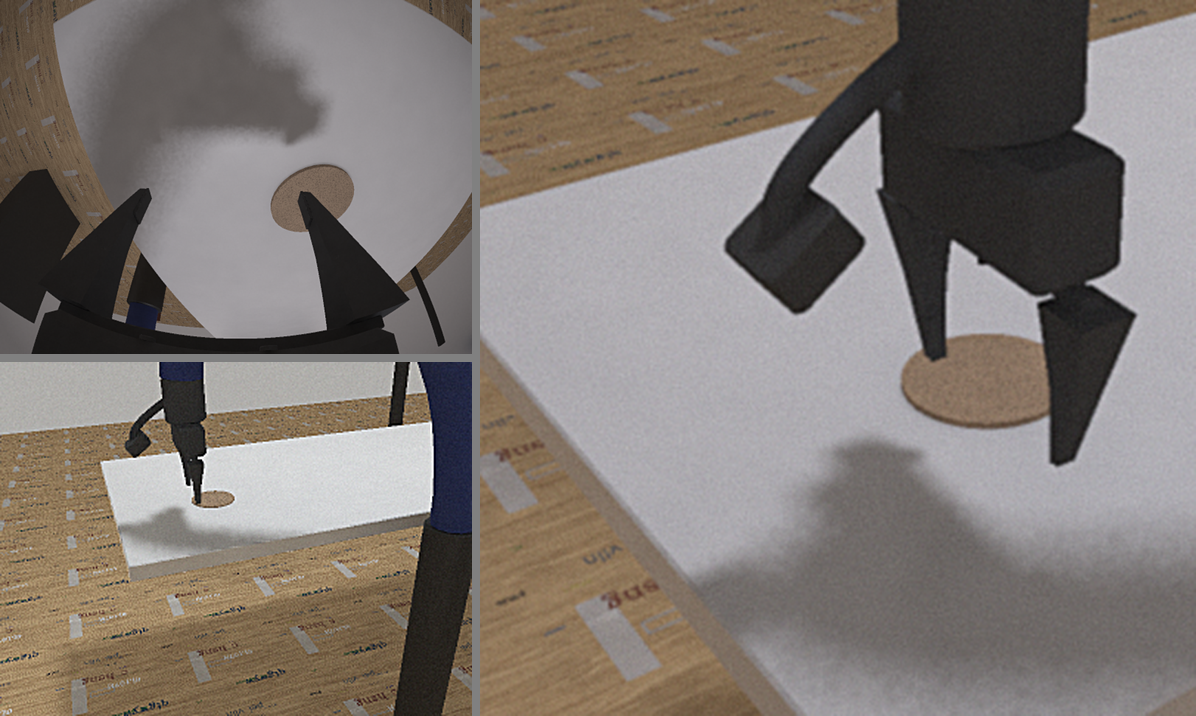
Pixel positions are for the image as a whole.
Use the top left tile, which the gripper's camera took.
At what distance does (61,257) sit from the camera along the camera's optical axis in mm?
1060

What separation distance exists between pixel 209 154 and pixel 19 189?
1.663 metres

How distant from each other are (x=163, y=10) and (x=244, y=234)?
222 mm

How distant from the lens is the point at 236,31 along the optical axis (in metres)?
0.106

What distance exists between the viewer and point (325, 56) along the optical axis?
0.113m

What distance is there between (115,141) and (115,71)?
6.1 cm

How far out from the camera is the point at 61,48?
96mm

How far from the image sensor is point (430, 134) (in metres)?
0.142

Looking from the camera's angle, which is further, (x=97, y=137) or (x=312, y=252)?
(x=312, y=252)

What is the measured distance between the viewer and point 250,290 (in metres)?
0.327

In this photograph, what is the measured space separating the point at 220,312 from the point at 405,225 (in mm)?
438

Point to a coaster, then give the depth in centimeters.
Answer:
(321, 185), 17.5 centimeters

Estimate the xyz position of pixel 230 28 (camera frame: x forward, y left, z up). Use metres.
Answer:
(0.104, 0.004, 0.095)

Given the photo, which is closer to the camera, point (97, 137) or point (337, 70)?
point (337, 70)

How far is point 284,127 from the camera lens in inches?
5.79

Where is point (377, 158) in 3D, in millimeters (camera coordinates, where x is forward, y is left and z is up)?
(162, -137, 18)

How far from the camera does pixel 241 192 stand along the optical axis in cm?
18.5

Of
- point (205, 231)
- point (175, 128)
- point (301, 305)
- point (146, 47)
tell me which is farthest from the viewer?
point (301, 305)
